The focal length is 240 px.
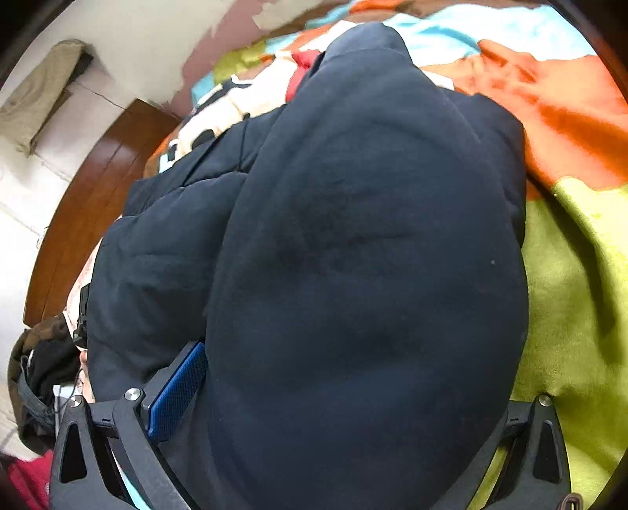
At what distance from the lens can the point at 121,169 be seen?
92.9 cm

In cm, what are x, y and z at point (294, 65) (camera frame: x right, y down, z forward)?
(-2.6, -34.7, 29.4)

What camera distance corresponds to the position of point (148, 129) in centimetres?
101.4

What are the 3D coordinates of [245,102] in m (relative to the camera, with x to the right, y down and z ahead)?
(-0.110, -0.286, 0.324)

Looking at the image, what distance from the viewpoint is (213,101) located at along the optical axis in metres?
0.417

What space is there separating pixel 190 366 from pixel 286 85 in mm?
367

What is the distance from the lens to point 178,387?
0.075m

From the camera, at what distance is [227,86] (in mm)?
396

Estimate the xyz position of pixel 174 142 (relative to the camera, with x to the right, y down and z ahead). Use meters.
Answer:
(-0.394, -0.374, 0.546)

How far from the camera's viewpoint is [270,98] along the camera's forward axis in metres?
0.283

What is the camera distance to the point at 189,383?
0.276 feet

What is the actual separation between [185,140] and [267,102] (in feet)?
1.049

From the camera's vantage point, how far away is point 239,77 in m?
0.413

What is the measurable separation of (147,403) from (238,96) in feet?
1.584

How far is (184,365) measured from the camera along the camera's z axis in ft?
0.272

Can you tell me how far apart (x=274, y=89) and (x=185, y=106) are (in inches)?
52.72
